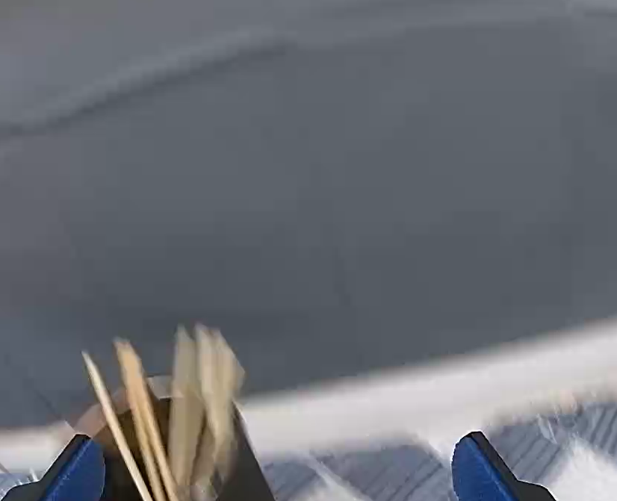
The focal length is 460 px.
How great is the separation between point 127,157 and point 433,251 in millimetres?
244

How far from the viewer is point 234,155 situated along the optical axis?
31.9cm

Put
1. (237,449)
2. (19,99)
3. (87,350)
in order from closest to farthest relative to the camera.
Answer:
(237,449) < (19,99) < (87,350)

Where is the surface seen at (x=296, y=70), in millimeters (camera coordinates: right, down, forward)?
(-6, -121, 293)

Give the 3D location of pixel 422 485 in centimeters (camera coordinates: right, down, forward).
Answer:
(9.2, 17.8, 31.6)

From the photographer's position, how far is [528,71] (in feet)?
0.95

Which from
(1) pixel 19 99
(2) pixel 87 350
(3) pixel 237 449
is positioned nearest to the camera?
(3) pixel 237 449

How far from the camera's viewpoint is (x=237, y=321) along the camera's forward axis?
384mm

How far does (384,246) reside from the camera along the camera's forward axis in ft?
1.16

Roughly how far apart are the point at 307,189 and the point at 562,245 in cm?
22.3

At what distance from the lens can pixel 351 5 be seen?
27.3cm

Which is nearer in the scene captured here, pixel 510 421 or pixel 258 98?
pixel 258 98

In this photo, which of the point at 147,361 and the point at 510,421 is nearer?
the point at 510,421

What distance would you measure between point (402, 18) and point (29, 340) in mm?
432

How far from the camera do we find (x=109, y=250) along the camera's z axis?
34.9 centimetres

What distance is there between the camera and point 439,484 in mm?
313

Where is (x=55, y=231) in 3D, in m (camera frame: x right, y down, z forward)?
(-0.206, -0.021, 0.339)

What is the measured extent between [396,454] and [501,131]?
267 mm

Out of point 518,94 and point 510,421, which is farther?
point 510,421

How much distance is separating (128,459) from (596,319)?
0.43m

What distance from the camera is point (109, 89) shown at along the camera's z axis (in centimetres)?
29.1

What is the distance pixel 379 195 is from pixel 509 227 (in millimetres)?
113

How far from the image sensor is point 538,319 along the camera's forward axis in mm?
392
